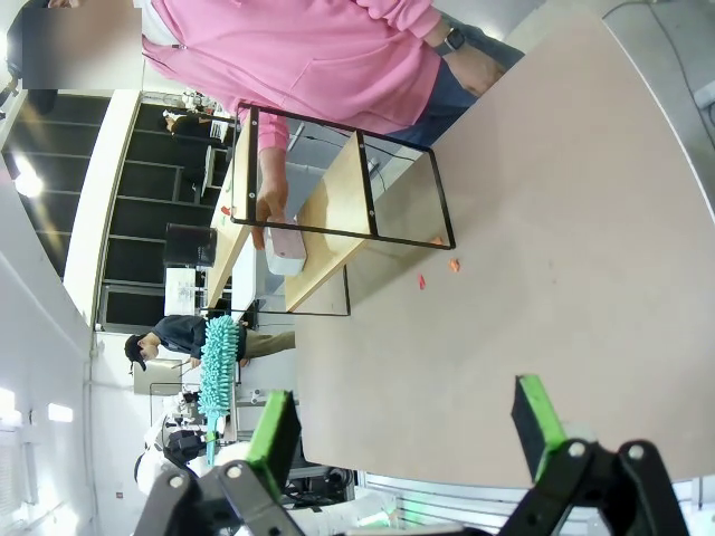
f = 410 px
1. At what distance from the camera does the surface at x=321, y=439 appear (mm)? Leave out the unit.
1088
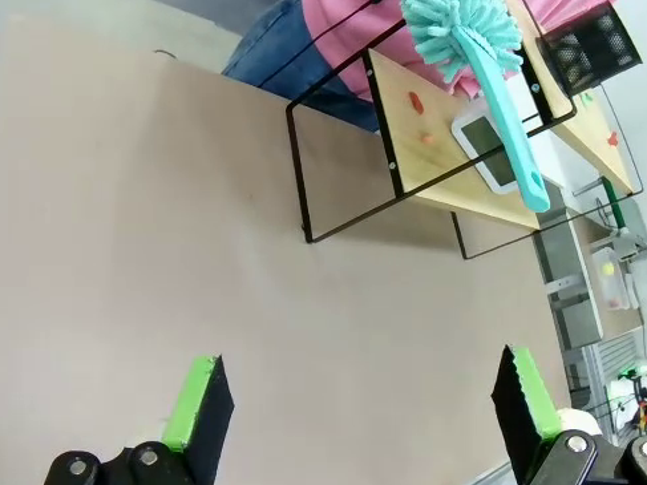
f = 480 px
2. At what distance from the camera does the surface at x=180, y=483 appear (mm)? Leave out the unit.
87
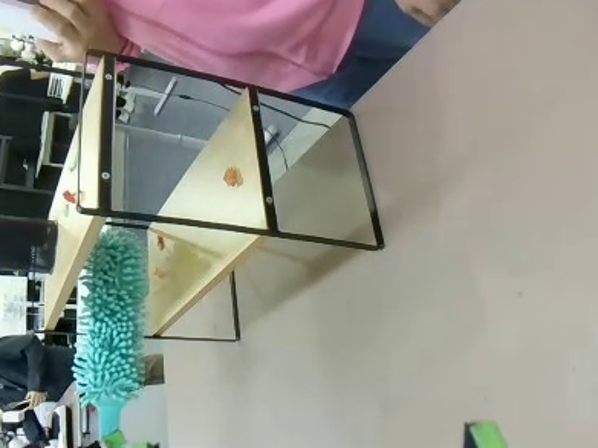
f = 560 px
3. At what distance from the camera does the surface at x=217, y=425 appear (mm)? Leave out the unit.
1002
